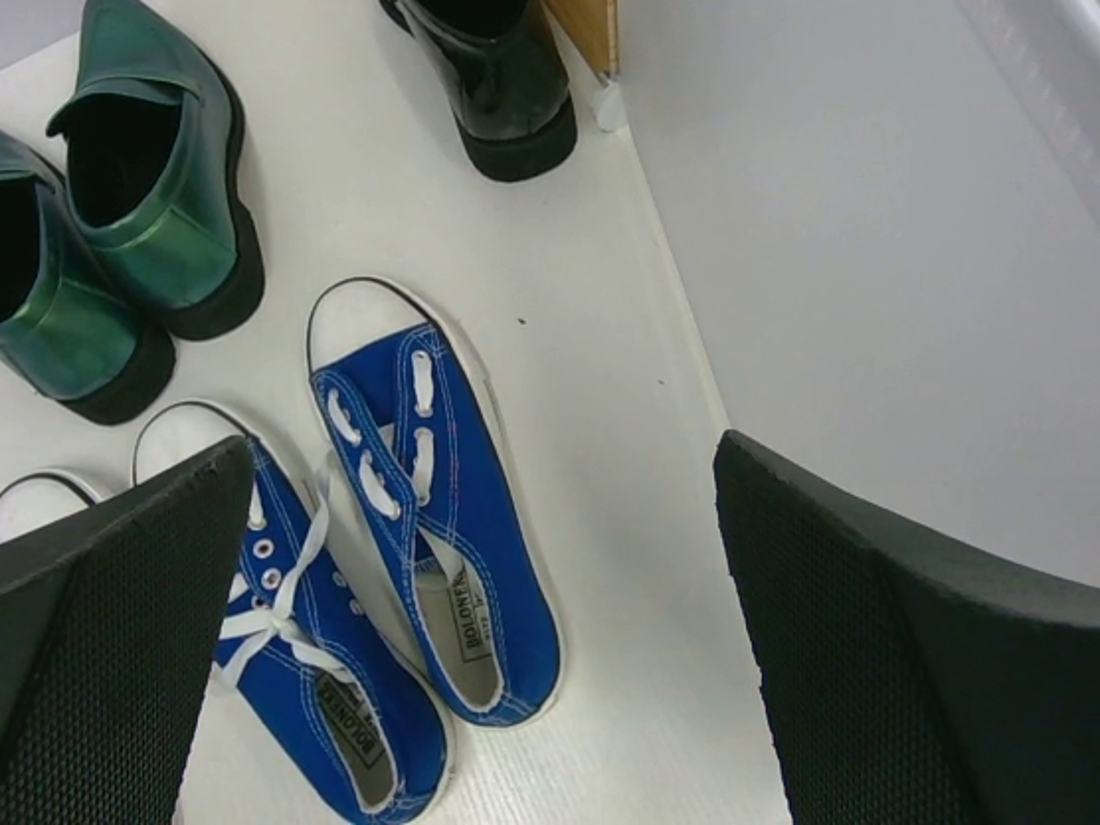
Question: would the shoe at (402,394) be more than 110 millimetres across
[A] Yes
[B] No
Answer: B

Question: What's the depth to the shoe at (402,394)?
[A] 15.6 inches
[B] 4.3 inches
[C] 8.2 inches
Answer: A

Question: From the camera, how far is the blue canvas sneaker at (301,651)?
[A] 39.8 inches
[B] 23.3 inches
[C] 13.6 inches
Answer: C

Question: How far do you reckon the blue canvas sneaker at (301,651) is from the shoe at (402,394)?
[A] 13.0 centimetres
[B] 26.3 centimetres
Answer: A

